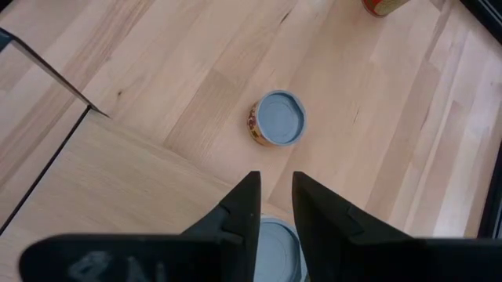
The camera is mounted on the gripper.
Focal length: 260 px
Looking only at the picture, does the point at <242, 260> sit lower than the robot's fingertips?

yes

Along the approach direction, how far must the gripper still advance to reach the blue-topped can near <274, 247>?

4 cm

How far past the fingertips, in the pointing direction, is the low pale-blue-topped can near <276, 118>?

19 cm

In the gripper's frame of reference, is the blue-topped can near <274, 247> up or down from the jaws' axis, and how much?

7 cm down

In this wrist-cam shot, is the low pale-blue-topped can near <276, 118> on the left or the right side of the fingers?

right

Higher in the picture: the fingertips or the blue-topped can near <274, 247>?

the fingertips

